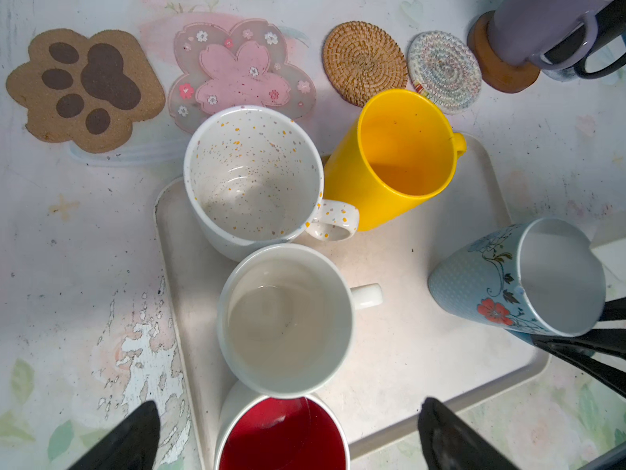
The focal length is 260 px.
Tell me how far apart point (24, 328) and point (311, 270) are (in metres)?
0.232

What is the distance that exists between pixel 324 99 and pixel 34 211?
11.56 inches

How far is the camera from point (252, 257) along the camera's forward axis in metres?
0.148

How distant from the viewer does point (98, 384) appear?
0.195 metres

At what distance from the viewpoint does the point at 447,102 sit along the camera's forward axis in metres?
0.354

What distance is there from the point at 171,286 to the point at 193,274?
21 millimetres

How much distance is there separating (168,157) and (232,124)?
4.21 inches

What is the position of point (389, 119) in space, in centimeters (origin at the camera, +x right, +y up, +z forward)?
(6.1, 8.8, 23.0)

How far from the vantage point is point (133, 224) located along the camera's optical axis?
0.225 m

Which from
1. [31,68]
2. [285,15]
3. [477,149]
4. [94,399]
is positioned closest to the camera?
[94,399]

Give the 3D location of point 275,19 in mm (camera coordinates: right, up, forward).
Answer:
(-45, 226, 309)

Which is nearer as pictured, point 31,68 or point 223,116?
point 223,116

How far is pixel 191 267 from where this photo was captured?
0.231 metres

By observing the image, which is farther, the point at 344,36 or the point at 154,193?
the point at 344,36

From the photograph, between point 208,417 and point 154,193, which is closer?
point 208,417

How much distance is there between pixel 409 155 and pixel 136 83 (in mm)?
266

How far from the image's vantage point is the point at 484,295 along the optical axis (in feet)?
0.749

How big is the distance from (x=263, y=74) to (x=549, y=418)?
0.478 m

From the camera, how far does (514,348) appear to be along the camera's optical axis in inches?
12.33

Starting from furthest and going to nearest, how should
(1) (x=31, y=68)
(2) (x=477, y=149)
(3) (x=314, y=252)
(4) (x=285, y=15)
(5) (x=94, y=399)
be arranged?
(2) (x=477, y=149) → (4) (x=285, y=15) → (1) (x=31, y=68) → (5) (x=94, y=399) → (3) (x=314, y=252)

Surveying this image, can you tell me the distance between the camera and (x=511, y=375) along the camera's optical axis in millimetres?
305

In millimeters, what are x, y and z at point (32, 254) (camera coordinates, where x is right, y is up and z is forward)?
(-232, -15, 198)

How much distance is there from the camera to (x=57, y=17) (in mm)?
241
